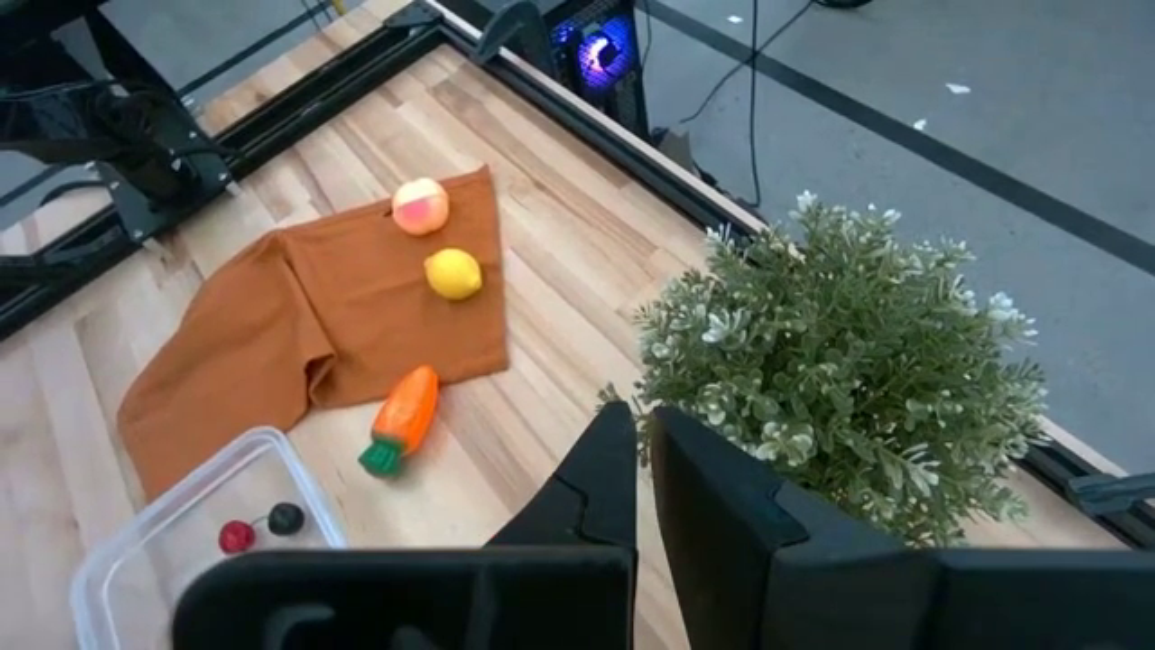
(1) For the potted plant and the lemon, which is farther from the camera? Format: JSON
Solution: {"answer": "lemon"}
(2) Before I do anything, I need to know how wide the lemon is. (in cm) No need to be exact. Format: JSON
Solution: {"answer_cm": 5}
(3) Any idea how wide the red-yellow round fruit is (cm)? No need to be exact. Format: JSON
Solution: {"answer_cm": 5}
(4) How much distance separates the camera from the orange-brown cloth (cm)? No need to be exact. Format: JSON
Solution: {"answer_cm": 54}
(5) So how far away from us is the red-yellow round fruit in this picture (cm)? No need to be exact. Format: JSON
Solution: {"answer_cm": 55}
